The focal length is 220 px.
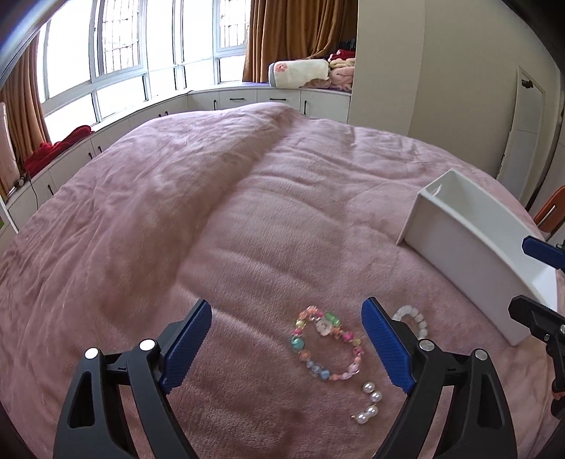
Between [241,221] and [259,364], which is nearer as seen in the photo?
[259,364]

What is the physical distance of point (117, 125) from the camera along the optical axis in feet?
3.213

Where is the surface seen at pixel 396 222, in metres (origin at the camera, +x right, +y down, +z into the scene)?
(0.185, -0.034, 0.325)

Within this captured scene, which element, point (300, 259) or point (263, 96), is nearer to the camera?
point (300, 259)

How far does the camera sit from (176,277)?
9.09 inches

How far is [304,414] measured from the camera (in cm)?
15.0

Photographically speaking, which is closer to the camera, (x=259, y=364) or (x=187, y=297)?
(x=259, y=364)

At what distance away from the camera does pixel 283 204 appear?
315mm

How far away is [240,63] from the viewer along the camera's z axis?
1702mm

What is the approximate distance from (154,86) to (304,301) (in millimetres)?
2770

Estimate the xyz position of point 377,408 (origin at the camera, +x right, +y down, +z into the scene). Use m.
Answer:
(0.090, 0.161, 0.150)

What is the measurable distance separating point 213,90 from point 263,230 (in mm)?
1860

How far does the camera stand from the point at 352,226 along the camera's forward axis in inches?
12.39

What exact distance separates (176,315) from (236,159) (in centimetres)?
30.5

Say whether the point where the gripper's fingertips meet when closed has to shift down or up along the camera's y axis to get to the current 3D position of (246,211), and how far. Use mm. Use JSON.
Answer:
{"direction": "up", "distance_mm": 80}

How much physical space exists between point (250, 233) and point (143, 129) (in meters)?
0.886

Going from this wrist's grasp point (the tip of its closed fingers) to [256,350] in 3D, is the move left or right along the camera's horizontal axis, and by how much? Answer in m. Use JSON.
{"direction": "left", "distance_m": 0.025}

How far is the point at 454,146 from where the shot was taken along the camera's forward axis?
0.995 meters

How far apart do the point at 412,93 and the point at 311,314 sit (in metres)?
1.329

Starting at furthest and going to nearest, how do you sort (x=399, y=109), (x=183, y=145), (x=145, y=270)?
(x=399, y=109)
(x=183, y=145)
(x=145, y=270)

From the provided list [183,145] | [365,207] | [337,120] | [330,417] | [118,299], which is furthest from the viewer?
[337,120]

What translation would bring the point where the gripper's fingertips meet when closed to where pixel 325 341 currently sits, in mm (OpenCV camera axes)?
(41, 63, 67)

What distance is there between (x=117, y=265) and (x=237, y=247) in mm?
157

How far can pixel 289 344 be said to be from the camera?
0.624 ft

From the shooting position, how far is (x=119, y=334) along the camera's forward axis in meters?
0.163

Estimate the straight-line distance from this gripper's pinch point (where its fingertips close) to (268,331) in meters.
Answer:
0.083

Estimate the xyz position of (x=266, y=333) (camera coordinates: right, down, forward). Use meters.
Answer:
(-0.018, 0.086, 0.193)
